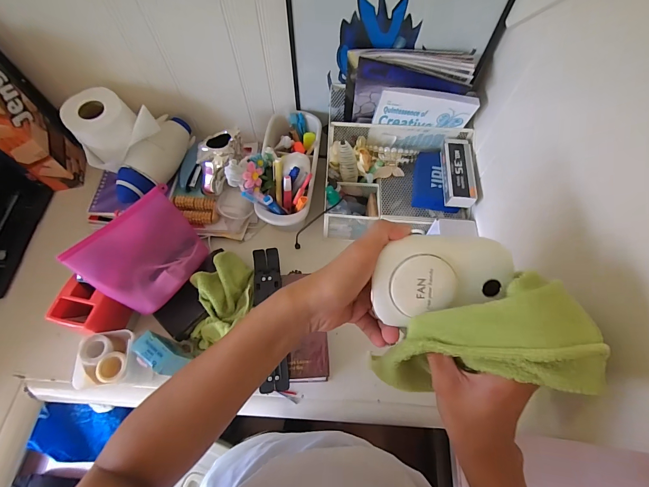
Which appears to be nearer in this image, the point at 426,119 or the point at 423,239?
the point at 423,239

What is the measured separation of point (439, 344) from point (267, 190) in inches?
17.09

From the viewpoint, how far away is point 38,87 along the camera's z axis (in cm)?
62.0

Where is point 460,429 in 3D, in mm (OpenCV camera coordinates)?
(106, 144, 248)

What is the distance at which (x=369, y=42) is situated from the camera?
1.602ft

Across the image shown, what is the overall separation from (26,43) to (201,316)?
576mm

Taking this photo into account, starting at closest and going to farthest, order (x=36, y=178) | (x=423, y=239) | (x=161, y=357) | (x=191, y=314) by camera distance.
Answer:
(x=423, y=239), (x=161, y=357), (x=191, y=314), (x=36, y=178)

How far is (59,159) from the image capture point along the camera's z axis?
2.106 feet

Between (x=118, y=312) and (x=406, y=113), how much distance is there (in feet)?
1.867

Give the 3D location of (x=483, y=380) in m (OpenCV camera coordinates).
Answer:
(0.117, 0.100, 0.235)

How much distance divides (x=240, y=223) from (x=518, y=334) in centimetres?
51.3

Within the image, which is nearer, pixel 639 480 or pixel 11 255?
pixel 11 255

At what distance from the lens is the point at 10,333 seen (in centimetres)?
58.6

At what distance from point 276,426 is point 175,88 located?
1093mm

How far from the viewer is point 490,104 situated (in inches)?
19.87

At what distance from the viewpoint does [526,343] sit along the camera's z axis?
21.9cm

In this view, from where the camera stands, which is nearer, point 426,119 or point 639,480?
point 426,119

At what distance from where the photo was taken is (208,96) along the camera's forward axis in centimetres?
63.7

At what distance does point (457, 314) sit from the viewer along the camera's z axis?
9.49 inches

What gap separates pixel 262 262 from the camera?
22.54 inches

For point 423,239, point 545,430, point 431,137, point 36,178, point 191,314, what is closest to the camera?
point 423,239

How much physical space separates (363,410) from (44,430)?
0.933 m

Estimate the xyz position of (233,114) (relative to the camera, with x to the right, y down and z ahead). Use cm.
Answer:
(-19.1, -27.0, 67.2)
